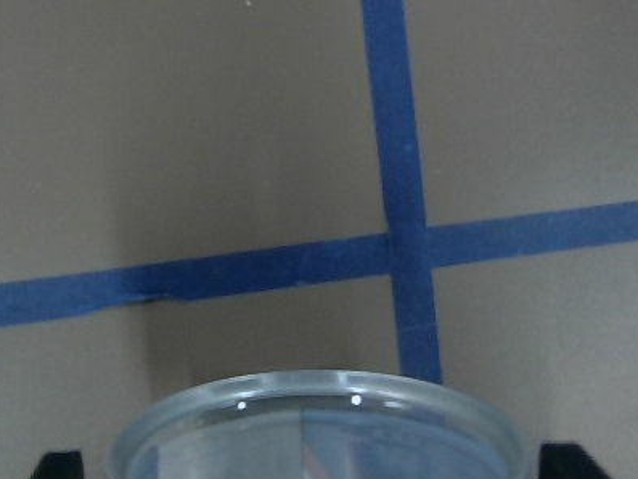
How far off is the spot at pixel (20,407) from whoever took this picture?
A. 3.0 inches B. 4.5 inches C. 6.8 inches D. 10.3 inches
C.
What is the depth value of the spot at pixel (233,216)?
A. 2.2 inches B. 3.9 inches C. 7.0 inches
C.
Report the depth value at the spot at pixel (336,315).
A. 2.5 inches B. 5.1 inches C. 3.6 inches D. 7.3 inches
D.
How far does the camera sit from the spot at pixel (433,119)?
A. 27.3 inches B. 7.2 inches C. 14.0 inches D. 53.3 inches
B.
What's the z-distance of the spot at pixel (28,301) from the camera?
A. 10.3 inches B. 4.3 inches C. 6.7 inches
C.
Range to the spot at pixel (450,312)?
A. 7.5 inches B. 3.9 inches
A.
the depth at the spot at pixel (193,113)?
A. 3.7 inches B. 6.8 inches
B.
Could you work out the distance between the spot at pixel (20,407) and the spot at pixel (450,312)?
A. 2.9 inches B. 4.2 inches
B.
